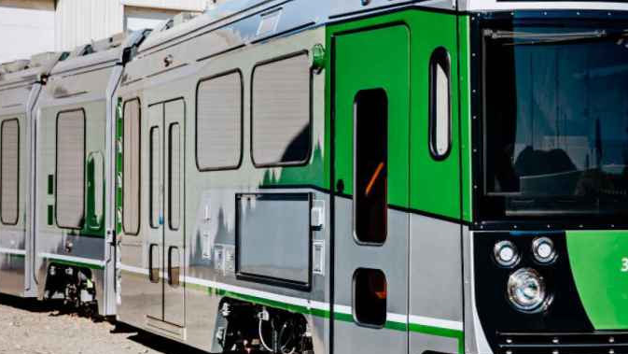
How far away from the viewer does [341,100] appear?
26.1ft

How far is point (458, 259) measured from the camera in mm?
6881

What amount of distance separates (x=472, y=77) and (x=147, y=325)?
5959mm

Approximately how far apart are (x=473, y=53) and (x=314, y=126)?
5.72ft

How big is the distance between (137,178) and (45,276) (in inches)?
159

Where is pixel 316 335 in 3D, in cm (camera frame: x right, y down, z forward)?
(2, 114, 815)

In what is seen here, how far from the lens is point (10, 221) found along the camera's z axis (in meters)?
16.5

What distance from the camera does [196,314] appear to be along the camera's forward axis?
10358 mm

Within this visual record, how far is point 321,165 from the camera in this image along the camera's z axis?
810 cm

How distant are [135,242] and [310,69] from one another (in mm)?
4491

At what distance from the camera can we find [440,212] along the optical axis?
704 centimetres

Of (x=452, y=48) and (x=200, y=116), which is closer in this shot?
(x=452, y=48)

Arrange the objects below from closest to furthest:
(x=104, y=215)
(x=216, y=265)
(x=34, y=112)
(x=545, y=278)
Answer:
(x=545, y=278) < (x=216, y=265) < (x=104, y=215) < (x=34, y=112)

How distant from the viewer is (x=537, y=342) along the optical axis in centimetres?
675

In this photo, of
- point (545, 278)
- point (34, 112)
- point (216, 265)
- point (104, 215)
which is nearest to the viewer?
point (545, 278)

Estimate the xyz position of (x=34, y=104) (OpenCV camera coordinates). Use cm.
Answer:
(-395, -103, 1603)

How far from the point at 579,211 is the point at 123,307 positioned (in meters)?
6.93

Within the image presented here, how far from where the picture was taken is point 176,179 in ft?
35.8

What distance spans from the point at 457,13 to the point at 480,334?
6.44ft

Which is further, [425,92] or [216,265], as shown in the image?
[216,265]

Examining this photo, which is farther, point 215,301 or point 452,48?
point 215,301

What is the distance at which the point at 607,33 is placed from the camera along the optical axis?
6918mm

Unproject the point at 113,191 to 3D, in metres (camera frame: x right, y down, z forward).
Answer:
(-2.34, 0.16, 13.23)
